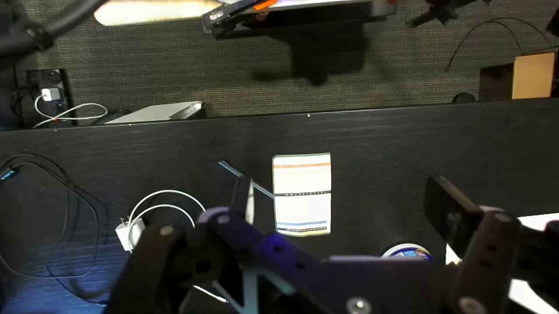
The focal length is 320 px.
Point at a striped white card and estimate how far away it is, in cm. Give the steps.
Position in the image: (302, 196)
Edges: (273, 196), (330, 194)
Size in pixels = sqrt((330 - 273)^2 + (196 - 194)^2) = 57 px
True size: about 10.3 cm
Depth = focal length * true size / size in pixels = 320 * 10.3 / 57 = 57.8 cm
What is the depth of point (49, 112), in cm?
131.7
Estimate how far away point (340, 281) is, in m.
0.077
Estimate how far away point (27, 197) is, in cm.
55.6
